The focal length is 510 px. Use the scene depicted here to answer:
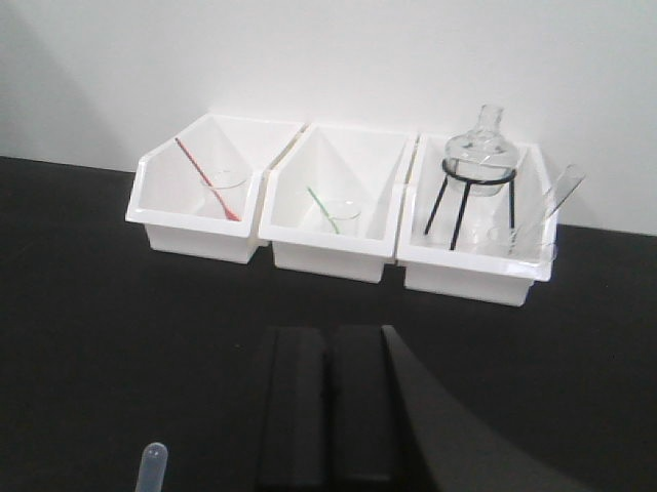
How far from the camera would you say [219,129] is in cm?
74.0

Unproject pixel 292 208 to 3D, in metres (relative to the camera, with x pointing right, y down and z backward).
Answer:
(-0.045, -0.026, -0.624)

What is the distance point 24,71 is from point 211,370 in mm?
608

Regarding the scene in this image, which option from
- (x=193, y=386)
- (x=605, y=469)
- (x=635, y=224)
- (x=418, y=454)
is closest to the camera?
(x=418, y=454)

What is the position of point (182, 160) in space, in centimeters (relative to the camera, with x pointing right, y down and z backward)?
(-18.9, -9.0, -65.5)

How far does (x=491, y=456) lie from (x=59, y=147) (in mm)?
910

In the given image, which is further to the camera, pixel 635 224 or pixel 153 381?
pixel 635 224

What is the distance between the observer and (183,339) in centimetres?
49.5

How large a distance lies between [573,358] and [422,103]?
14.27 inches

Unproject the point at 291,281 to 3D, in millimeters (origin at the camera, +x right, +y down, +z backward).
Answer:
(-43, 59, -580)

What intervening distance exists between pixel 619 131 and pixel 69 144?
0.81 m

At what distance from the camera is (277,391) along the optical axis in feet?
0.30

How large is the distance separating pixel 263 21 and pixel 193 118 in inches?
7.19

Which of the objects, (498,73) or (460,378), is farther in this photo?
(498,73)

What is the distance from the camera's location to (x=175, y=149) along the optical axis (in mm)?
646

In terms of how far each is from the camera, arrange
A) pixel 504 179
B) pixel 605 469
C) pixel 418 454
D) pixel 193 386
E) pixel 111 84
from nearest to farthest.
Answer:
1. pixel 418 454
2. pixel 605 469
3. pixel 193 386
4. pixel 504 179
5. pixel 111 84

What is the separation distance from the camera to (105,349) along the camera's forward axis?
1.583 feet

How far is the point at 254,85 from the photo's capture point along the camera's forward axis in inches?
28.02

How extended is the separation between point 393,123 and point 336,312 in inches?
11.59

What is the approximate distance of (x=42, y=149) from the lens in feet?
2.77

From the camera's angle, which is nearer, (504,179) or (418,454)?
(418,454)

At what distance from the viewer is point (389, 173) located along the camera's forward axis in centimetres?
71.7

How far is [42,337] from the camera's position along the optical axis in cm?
49.5
